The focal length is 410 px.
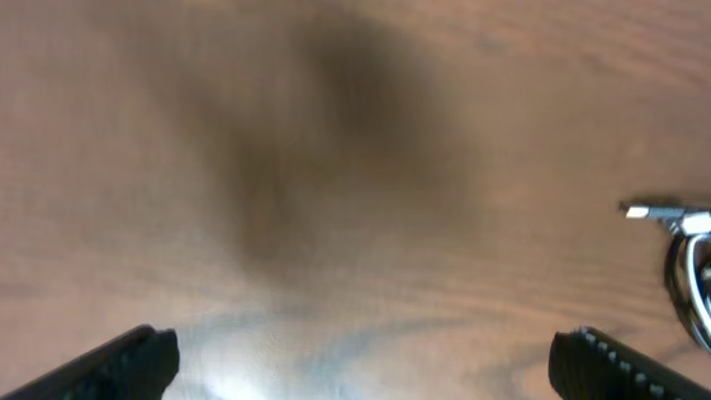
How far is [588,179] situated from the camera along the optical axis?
27.8 cm

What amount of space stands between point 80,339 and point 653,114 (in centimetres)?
39.6

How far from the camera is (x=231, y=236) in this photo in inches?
9.43

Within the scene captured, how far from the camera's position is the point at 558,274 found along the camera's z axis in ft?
0.869

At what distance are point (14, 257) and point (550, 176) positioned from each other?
322mm

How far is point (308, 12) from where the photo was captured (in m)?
0.266

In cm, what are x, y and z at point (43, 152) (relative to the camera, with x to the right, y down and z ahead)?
(-17.3, -2.6, 23.2)

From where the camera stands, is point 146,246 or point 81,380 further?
point 146,246

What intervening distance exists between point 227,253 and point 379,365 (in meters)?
0.110

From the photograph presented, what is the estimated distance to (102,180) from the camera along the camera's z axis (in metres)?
0.234

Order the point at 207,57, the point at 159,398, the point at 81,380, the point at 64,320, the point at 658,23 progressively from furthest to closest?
the point at 658,23 → the point at 207,57 → the point at 64,320 → the point at 159,398 → the point at 81,380

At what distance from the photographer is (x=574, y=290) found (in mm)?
265

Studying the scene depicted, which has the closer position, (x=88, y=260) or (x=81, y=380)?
(x=81, y=380)

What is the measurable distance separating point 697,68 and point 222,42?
0.346 meters

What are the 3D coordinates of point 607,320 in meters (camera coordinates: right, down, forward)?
(0.167, 0.080, 0.265)

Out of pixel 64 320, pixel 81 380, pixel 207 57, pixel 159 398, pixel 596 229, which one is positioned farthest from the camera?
pixel 596 229

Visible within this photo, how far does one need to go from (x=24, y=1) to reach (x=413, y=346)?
0.303m

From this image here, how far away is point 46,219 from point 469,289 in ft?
0.807

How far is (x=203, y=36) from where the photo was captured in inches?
10.00

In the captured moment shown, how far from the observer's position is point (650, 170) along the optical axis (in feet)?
0.939

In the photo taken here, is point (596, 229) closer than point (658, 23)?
Yes

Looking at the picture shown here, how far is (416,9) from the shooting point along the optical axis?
0.277m

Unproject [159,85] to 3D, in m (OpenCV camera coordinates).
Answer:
(-0.116, -0.068, 0.246)
